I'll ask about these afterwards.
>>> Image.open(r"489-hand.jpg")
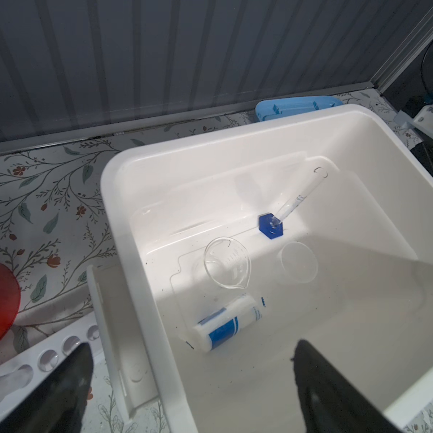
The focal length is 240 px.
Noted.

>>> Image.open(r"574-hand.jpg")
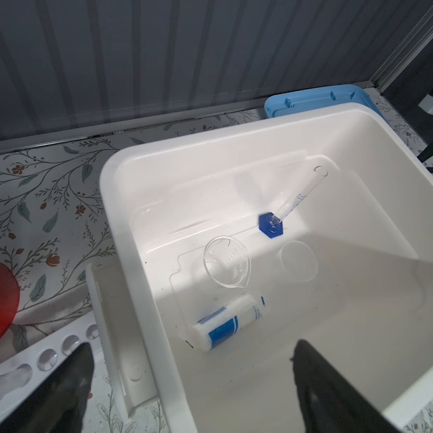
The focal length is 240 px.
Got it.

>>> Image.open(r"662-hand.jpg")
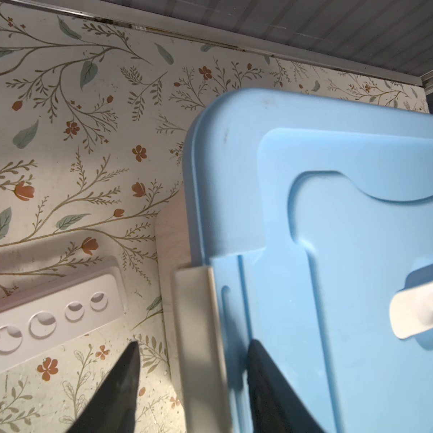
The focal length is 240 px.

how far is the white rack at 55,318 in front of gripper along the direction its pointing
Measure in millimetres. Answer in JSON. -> {"result_mm": 70}
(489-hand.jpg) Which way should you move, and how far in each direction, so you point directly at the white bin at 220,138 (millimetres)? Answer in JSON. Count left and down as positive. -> {"left_mm": -29, "down_mm": -48}
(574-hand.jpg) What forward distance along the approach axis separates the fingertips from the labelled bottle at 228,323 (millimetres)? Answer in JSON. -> {"result_mm": 142}
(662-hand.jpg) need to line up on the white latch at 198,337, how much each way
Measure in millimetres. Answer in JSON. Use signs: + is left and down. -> {"left_mm": -3, "down_mm": -7}
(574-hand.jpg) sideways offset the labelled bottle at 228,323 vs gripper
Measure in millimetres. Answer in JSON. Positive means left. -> {"left_mm": -45}
